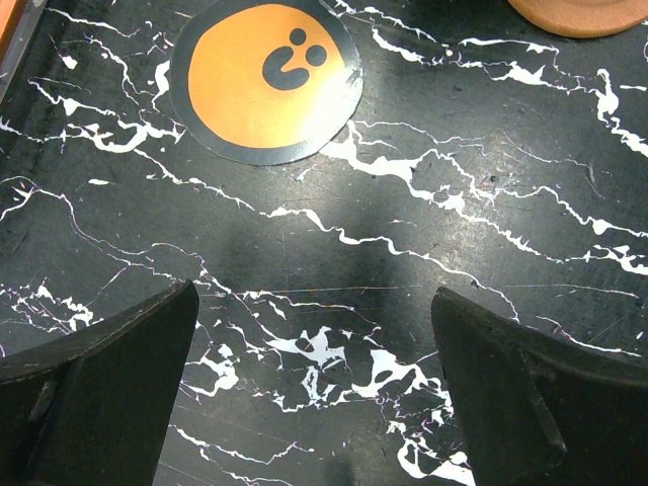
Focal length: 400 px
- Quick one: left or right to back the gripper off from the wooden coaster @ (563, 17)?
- Left.
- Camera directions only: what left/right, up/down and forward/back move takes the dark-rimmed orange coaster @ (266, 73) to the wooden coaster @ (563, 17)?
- 5.1 inches right, then 0.7 inches up, then 0.7 inches back.
